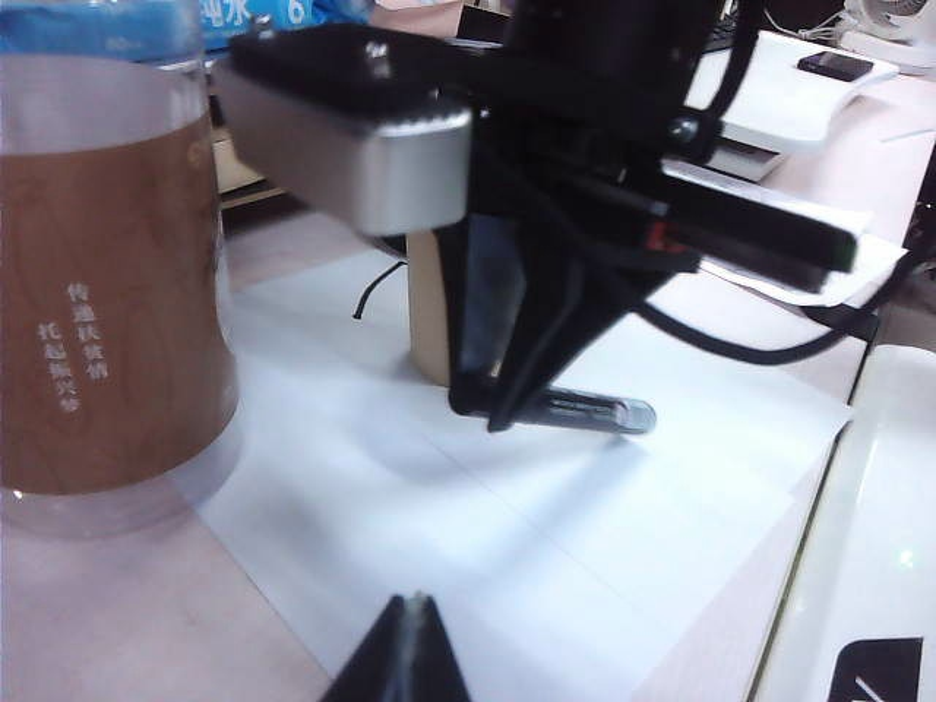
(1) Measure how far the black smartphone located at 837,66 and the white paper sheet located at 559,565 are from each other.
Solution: 36.0 inches
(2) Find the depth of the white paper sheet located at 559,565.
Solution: 10.4 inches
